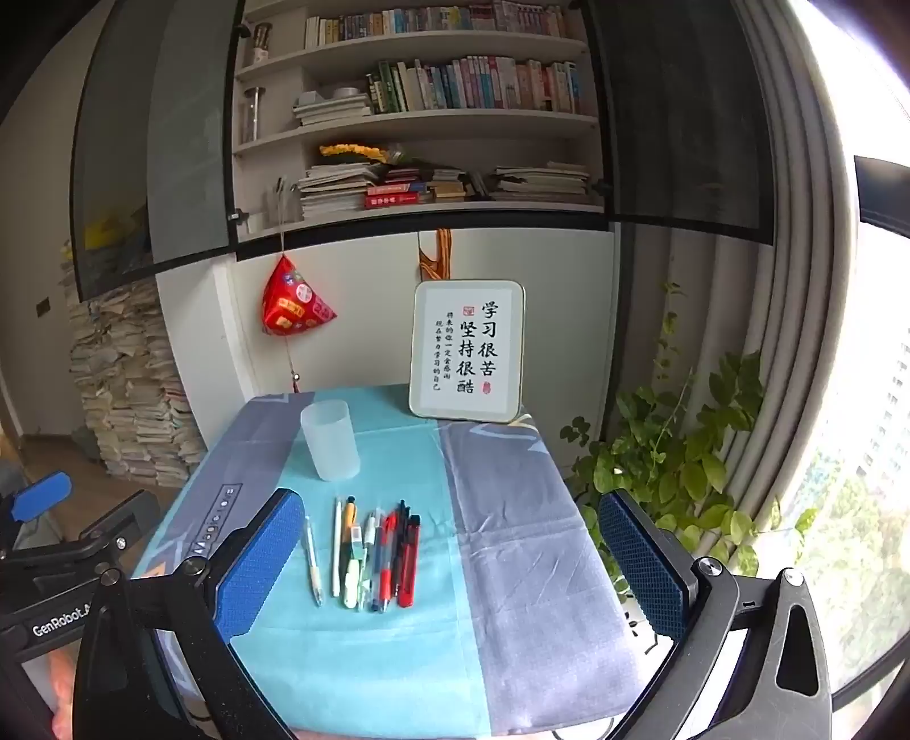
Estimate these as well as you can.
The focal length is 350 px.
Physically, the frosted plastic cup at (327, 427) is about 11.5cm in length.
The distance between the camera and the red utility knife at (409, 568) comes out to 33.0cm.
